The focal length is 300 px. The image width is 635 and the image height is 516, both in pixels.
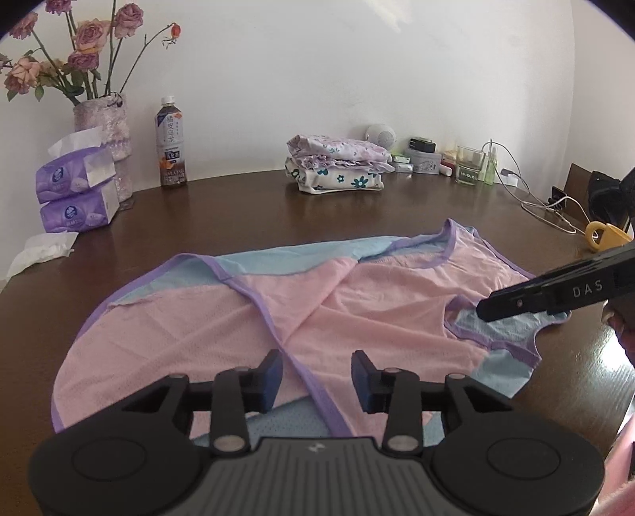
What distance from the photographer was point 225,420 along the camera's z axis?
68 millimetres

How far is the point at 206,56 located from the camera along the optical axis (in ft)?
1.58

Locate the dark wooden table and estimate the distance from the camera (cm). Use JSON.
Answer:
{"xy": [278, 215], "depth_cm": 44.4}

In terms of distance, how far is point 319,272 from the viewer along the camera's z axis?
0.944ft

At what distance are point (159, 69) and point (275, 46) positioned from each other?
27.6cm

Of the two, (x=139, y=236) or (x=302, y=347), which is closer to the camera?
(x=302, y=347)

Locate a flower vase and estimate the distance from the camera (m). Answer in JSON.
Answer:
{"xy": [107, 129], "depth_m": 0.409}

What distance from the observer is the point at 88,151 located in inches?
13.20

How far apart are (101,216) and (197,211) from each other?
178 mm

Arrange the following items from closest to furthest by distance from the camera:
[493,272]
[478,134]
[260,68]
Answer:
[493,272] < [260,68] < [478,134]

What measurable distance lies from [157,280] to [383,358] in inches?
9.23

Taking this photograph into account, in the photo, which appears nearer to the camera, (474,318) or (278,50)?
(474,318)

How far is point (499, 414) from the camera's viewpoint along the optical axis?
61mm

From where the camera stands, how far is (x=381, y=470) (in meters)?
0.05

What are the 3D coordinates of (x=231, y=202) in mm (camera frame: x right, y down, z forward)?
(-151, -150, 492)

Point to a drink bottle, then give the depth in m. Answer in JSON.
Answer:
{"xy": [172, 146], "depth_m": 0.526}

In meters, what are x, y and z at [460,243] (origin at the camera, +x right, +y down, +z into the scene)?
(0.201, -0.061, 0.378)

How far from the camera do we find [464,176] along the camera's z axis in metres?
0.72

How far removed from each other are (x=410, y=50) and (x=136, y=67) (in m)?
0.72

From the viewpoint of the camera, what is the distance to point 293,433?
0.17 meters
